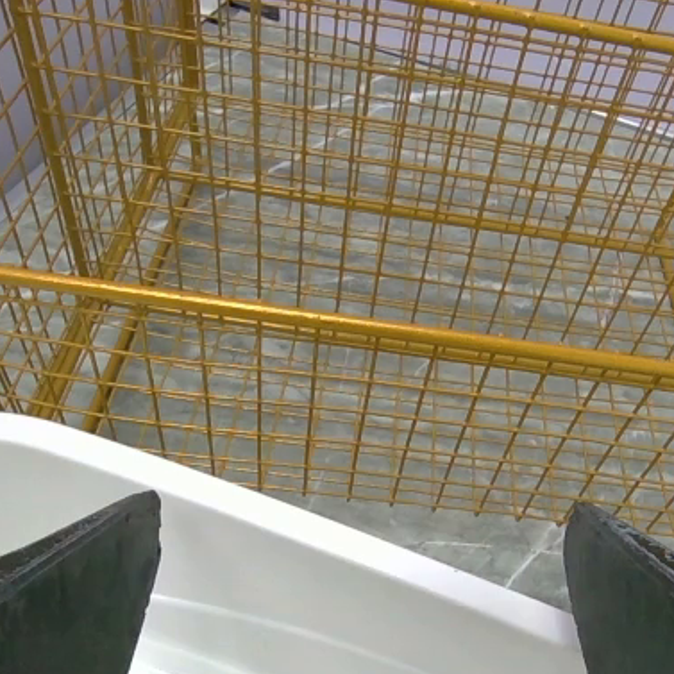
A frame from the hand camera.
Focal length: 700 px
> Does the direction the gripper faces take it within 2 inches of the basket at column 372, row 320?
yep
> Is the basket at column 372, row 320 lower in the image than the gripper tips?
nope
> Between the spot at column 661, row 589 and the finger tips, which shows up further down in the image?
the spot at column 661, row 589
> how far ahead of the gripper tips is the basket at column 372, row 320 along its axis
3.3 centimeters
